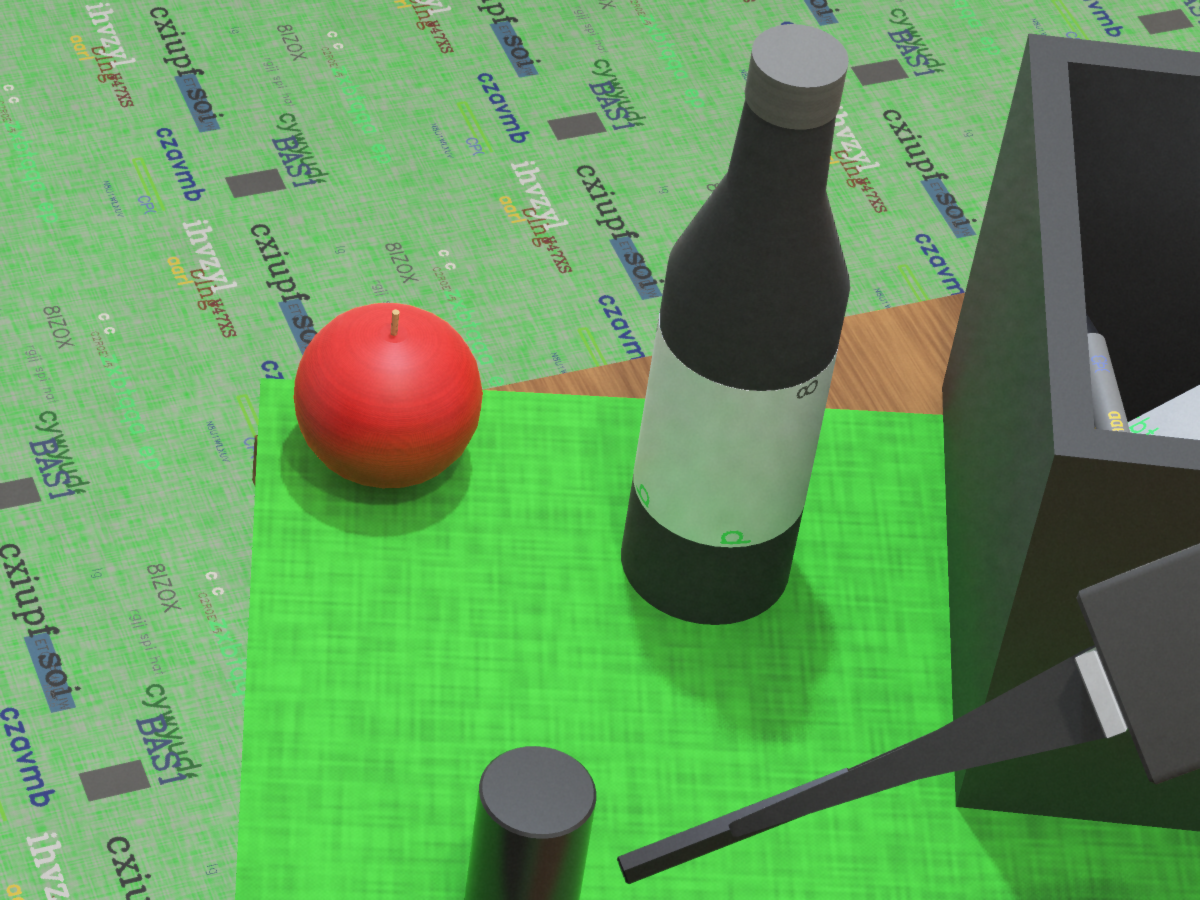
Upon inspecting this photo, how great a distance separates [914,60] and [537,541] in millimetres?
1724

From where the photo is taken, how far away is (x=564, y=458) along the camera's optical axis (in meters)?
1.32

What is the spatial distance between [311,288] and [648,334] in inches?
9.85

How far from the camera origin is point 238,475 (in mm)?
2556

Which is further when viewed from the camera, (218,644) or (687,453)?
(218,644)

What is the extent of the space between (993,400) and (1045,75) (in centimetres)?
11.0

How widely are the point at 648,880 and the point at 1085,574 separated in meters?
0.18

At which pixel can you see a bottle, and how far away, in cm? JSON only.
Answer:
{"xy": [744, 352], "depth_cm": 117.5}

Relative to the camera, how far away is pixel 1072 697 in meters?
0.94

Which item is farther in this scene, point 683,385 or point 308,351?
point 308,351

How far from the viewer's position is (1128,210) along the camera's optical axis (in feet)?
4.20

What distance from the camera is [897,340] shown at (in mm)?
1382

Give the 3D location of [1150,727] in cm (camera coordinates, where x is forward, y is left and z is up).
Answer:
(92.3, -13.9, -7.0)

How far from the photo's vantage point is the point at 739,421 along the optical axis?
1197 mm

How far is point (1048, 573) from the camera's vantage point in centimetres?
114.0

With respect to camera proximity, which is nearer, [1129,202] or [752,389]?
[752,389]

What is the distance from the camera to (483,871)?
44.86 inches

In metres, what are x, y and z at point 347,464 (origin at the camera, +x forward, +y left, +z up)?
(1.269, 0.087, -0.005)
